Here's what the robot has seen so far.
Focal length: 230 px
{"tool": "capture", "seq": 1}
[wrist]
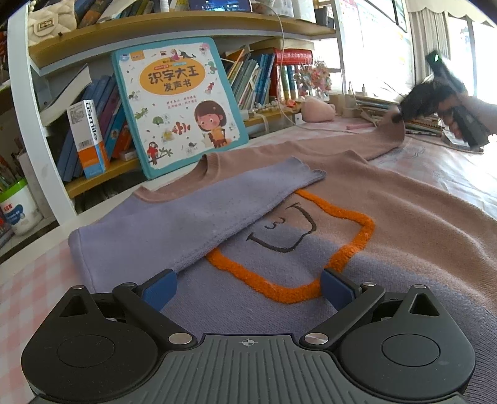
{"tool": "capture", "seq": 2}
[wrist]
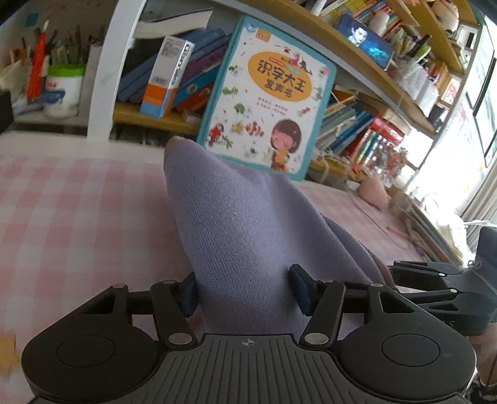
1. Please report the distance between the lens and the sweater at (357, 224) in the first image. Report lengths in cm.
The camera is 20.1 cm from the sweater at (357, 224) in the first image.
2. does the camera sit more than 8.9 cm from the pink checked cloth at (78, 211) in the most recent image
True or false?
True.
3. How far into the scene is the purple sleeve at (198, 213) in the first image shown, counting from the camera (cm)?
It's 24.0 cm away.
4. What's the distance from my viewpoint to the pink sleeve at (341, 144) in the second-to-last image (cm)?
Around 42.2 cm.
